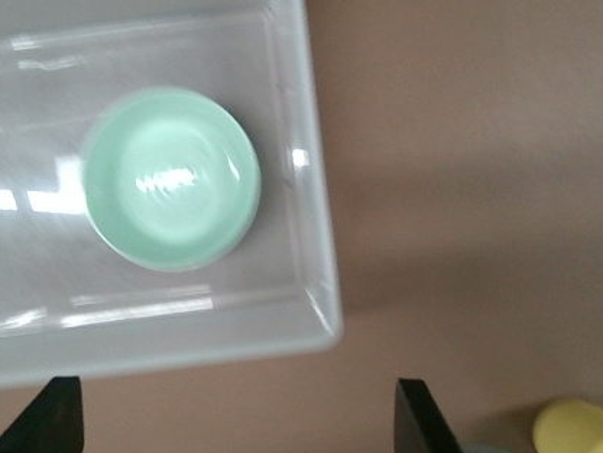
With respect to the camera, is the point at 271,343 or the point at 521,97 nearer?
the point at 271,343

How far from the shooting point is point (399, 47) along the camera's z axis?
0.42 m

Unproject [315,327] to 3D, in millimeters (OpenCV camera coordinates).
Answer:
(8, 62, 346)

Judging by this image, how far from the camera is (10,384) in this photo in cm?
32.3

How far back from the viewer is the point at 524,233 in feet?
1.43

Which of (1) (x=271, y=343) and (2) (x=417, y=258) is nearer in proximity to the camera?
(1) (x=271, y=343)

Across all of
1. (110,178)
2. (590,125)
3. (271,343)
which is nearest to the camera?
(271,343)

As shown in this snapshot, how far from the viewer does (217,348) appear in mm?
333

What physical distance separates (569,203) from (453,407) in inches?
7.07

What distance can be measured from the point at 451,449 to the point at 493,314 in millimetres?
339

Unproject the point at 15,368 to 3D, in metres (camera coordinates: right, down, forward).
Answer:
(-0.177, 0.087, 0.339)

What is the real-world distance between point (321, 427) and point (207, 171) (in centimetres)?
21.4

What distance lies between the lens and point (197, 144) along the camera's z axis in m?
0.42

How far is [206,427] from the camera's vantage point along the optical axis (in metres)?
0.43

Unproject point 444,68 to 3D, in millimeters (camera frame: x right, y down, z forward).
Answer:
(107, -119, 422)

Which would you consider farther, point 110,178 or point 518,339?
point 518,339

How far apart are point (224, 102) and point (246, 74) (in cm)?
2.6

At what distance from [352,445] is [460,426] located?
8.5 centimetres

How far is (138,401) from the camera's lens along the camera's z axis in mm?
427

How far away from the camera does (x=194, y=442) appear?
0.43 metres

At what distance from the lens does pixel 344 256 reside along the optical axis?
0.43 metres

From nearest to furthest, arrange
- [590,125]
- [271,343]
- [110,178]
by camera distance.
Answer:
[271,343] → [110,178] → [590,125]

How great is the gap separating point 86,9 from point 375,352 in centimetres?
32.6
